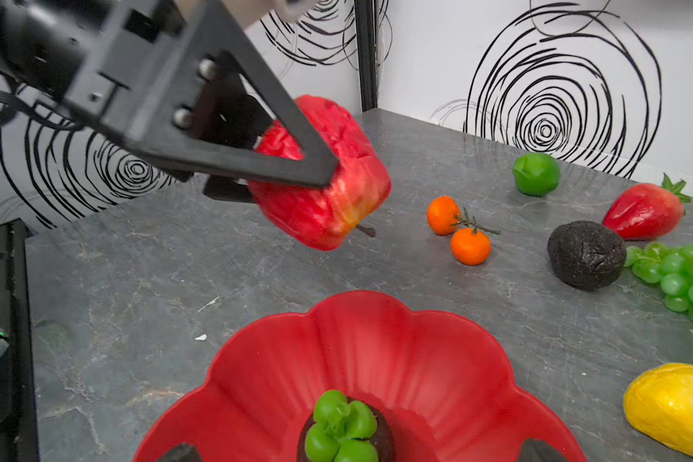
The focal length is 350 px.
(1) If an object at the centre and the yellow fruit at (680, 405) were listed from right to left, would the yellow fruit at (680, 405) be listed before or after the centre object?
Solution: Before
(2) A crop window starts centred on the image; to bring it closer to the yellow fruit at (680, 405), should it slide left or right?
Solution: Right
